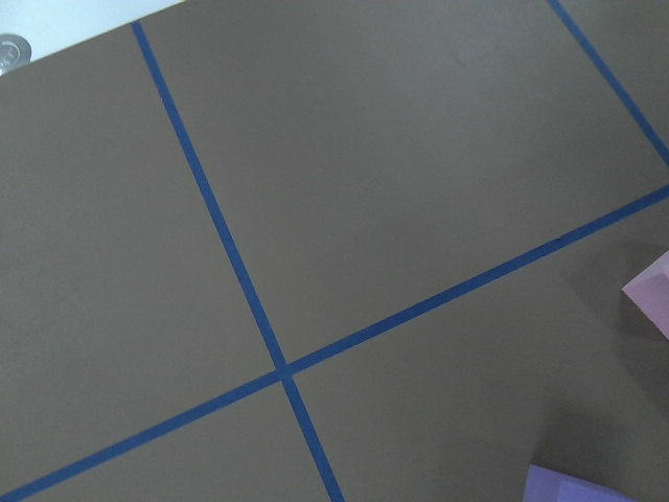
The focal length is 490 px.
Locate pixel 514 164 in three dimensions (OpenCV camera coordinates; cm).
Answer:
(16.7, -8.2, 45.0)

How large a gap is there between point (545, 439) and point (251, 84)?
1.362 feet

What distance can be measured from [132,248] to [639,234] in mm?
454

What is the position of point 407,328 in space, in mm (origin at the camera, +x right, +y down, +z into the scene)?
(62, 65, 414)

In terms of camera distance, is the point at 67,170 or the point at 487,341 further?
the point at 67,170

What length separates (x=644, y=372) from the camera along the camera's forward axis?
400mm

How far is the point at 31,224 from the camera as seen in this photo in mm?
448

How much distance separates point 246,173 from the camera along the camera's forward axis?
1.496 feet

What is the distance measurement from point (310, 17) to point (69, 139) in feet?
0.88

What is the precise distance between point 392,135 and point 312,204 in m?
0.10

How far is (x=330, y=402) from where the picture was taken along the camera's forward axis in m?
0.40

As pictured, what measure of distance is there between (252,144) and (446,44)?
219 millimetres

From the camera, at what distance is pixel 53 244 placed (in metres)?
0.44

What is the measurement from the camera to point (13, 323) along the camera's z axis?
424 mm

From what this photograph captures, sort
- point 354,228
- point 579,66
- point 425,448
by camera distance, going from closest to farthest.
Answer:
1. point 425,448
2. point 354,228
3. point 579,66

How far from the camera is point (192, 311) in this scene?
0.42m

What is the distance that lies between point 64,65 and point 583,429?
23.21 inches

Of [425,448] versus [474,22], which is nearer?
[425,448]

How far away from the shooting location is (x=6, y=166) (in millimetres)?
464

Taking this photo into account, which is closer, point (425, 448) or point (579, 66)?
point (425, 448)

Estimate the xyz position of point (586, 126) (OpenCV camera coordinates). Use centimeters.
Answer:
(23.9, -12.0, 45.8)

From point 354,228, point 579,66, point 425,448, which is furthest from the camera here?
point 579,66

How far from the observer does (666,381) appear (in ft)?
1.30
